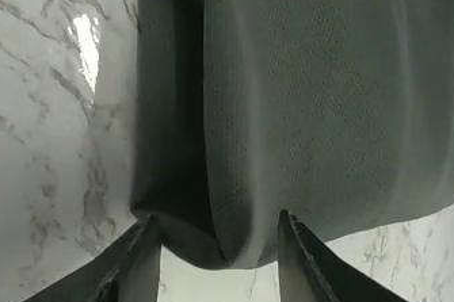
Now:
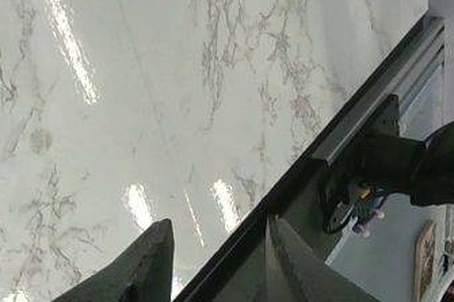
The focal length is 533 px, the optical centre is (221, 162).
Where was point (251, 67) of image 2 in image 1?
out of view
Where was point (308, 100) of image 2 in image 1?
out of view
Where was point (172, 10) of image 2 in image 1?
out of view
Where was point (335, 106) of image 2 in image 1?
out of view
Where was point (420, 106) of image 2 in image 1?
out of view
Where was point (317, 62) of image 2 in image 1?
out of view
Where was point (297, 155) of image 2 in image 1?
out of view
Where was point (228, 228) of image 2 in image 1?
out of view
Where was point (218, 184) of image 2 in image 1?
out of view
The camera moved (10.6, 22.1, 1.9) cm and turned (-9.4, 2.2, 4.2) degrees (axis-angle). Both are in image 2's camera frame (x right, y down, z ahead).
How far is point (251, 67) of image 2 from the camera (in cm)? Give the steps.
Same point in image 1: out of view, so can't triangulate
Depth by eye ≈ 41.2 cm
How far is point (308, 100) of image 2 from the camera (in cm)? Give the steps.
Same point in image 1: out of view, so can't triangulate
Depth by eye ≈ 49.8 cm
